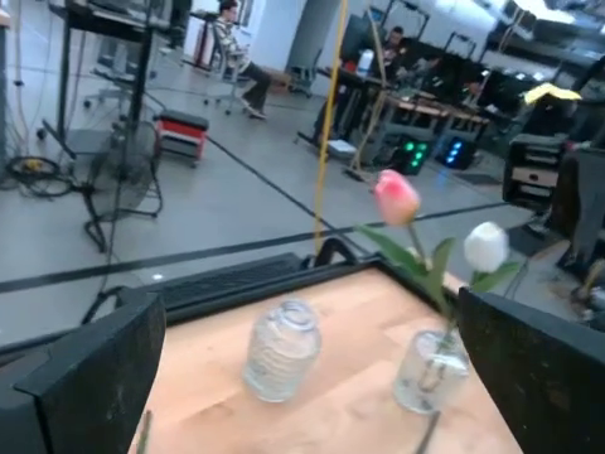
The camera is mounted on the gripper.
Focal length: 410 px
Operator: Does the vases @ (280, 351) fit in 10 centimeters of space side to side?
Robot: Yes.
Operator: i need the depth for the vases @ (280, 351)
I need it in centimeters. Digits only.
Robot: 40.2
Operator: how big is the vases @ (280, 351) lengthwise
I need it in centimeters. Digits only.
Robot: 10.9
